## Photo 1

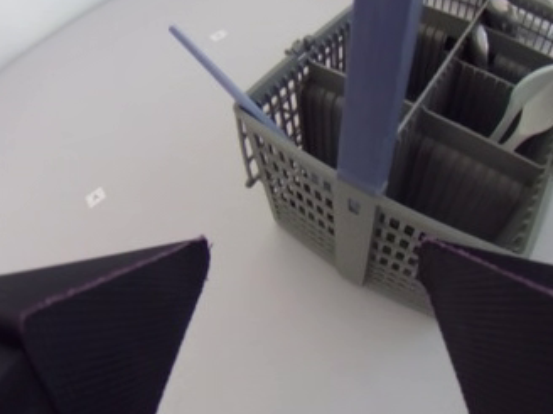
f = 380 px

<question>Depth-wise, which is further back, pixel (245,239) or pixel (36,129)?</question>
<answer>pixel (36,129)</answer>
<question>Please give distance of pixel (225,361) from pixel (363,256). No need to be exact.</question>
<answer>0.11 metres</answer>
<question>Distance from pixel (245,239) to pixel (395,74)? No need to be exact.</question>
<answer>0.19 metres</answer>
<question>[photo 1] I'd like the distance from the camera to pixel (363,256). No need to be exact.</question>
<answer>0.20 metres</answer>
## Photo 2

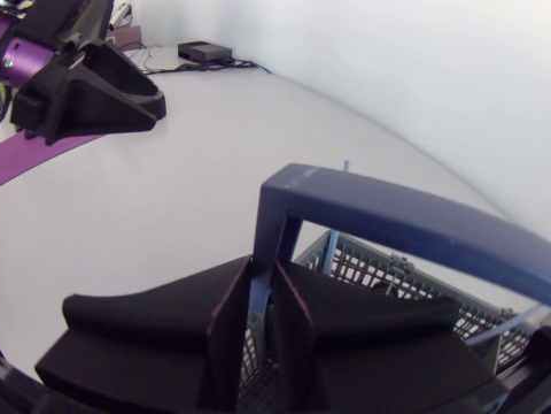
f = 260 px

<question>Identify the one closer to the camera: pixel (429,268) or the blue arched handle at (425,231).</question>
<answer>the blue arched handle at (425,231)</answer>
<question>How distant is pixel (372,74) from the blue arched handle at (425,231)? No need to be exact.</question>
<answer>0.63 metres</answer>
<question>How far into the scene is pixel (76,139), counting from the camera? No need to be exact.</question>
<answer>0.42 metres</answer>
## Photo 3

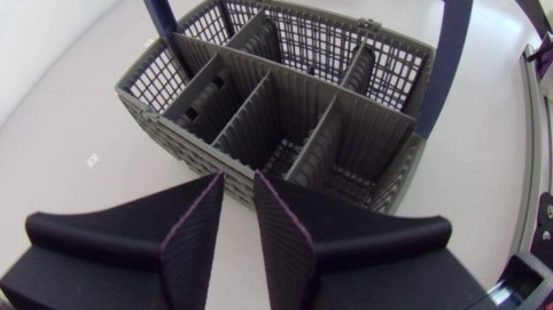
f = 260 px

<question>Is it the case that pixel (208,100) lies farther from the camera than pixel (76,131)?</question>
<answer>no</answer>
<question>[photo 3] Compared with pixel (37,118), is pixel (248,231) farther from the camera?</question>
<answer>no</answer>
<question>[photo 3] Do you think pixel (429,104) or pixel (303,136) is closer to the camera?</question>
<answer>pixel (429,104)</answer>
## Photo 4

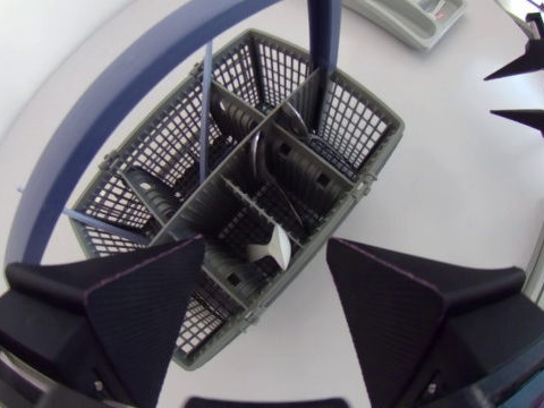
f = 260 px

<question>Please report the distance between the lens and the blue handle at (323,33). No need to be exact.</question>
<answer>0.12 metres</answer>
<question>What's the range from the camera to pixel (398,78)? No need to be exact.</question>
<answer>0.29 metres</answer>
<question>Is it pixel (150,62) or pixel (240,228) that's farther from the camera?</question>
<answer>pixel (240,228)</answer>
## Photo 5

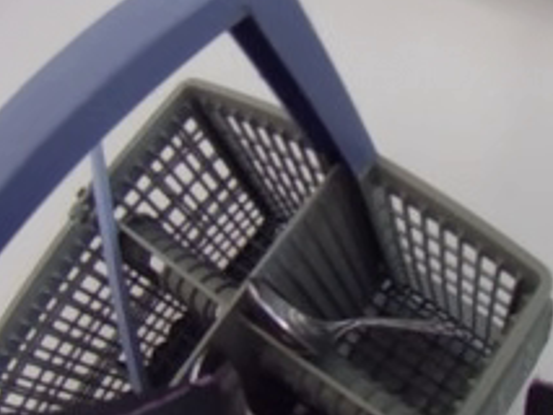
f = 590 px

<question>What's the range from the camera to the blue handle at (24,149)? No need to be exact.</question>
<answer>0.09 metres</answer>
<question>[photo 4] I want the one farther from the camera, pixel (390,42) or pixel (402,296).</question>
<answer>pixel (390,42)</answer>
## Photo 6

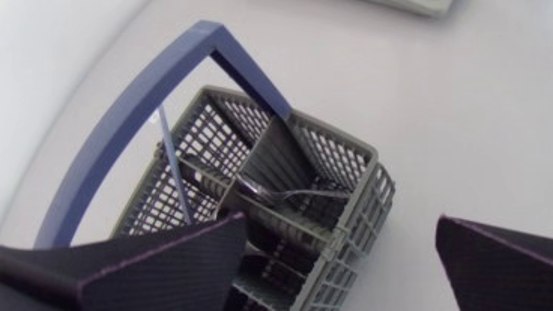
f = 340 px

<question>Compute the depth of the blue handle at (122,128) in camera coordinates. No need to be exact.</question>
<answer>0.13 metres</answer>
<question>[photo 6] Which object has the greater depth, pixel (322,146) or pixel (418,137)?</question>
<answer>pixel (418,137)</answer>
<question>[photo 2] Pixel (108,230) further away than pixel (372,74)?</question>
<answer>no</answer>
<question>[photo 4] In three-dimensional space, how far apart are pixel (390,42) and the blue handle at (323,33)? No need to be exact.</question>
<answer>0.28 metres</answer>
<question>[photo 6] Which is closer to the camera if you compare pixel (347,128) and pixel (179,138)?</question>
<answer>pixel (179,138)</answer>
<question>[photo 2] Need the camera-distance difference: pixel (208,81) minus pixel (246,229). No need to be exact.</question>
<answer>0.37 metres</answer>
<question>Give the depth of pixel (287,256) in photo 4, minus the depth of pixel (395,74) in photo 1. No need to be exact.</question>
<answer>0.04 metres</answer>
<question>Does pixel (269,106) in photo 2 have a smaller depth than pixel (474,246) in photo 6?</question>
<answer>no</answer>
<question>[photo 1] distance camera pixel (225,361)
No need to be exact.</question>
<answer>0.23 metres</answer>
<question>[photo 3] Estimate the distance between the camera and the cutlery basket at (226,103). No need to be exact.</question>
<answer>0.23 metres</answer>
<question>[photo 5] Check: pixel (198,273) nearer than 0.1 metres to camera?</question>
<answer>no</answer>
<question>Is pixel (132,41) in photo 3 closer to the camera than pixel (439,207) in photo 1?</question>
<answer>no</answer>
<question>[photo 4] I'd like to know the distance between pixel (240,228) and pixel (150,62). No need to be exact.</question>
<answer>0.21 metres</answer>
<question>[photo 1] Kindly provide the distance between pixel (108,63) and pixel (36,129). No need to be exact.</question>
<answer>0.12 metres</answer>
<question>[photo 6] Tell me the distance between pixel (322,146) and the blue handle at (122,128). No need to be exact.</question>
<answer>0.14 metres</answer>
